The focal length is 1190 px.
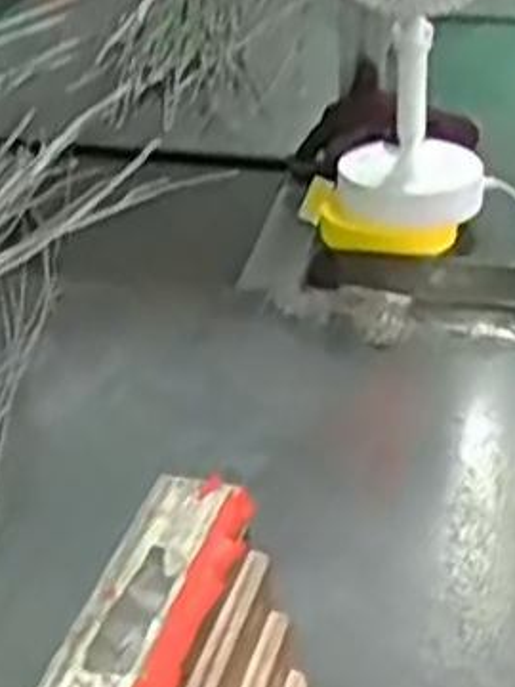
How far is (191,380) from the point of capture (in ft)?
2.76

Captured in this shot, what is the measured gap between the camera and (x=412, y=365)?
2.781ft

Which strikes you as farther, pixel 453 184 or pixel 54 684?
pixel 453 184

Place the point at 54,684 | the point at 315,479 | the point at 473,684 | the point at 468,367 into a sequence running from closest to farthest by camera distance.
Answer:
the point at 54,684 < the point at 473,684 < the point at 315,479 < the point at 468,367

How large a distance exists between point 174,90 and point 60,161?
20.4 cm

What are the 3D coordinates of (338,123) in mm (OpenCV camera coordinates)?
(76, -202, 1120)

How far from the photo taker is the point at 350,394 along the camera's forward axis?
795 mm

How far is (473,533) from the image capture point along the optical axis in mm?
672

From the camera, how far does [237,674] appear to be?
49.2 centimetres

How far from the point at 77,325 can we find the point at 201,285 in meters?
0.10

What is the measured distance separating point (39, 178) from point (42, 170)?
15mm

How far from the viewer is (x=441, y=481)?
0.72 m

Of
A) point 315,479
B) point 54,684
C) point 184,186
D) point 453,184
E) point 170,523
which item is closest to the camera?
point 54,684

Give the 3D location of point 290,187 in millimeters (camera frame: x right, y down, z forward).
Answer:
(32, -146, 1142)

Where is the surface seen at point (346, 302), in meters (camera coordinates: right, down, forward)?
(0.068, -0.031, 0.907)

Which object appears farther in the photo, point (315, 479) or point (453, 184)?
point (453, 184)

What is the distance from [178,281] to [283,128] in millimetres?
357

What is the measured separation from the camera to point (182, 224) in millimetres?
1105

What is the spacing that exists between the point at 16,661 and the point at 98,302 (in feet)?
1.37

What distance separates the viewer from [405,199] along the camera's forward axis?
39.69 inches

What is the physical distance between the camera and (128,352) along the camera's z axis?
0.89 meters

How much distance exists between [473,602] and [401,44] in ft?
1.79
